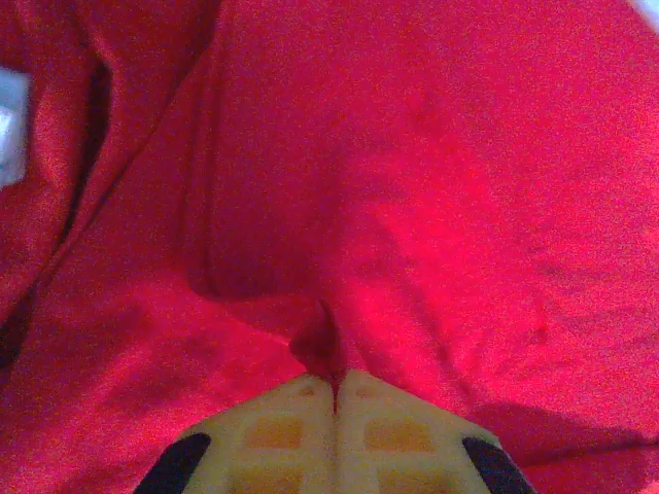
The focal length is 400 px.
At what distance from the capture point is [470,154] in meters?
0.138

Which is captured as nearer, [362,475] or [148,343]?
[362,475]

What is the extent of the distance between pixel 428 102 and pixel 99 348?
11.7 cm

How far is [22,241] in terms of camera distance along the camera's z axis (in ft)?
0.289

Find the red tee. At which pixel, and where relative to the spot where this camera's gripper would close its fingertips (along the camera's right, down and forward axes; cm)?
[412, 185], offset (2.6, -5.4, 4.0)

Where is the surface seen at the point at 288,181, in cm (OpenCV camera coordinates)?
(-1.2, -1.9, 11.5)

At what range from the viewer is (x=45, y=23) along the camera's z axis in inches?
3.17

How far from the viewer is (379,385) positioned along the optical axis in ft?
0.264

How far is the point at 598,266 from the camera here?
18.5cm

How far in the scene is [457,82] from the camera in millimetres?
129

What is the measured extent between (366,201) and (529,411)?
14.7 cm

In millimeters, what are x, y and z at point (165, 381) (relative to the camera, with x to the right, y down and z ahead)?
(-46, 38, 111)

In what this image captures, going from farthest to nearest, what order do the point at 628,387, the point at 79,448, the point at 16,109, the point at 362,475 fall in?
the point at 628,387 → the point at 79,448 → the point at 16,109 → the point at 362,475

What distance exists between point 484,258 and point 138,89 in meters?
0.129

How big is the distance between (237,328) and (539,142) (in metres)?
0.127

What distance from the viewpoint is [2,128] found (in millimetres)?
77

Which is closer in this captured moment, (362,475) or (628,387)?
(362,475)

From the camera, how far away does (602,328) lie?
19.7 centimetres
